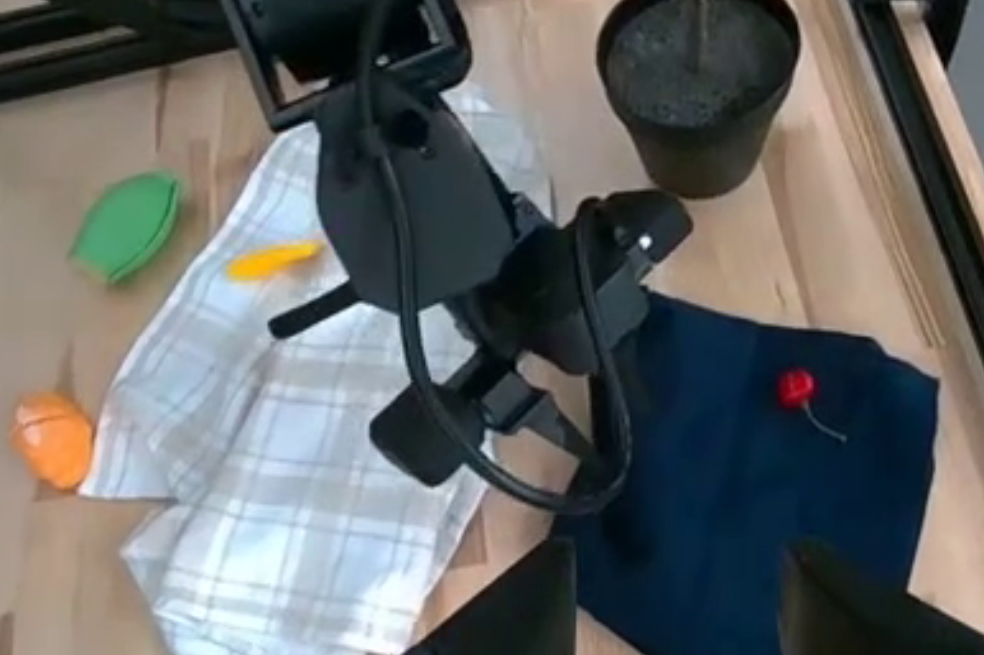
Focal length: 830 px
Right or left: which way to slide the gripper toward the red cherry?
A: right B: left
A: right

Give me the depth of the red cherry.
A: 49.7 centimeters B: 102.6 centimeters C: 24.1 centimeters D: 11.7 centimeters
A: 49.7 centimeters

